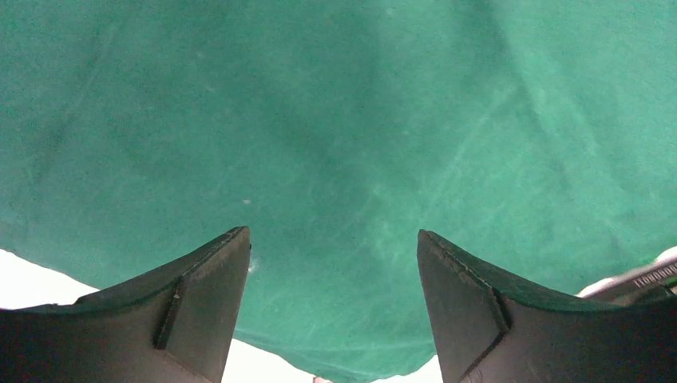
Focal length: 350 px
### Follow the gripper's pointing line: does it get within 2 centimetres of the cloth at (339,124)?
No.

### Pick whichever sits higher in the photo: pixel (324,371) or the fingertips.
The fingertips.

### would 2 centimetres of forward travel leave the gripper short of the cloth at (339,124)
Yes.

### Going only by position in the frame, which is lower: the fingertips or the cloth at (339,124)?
The fingertips.

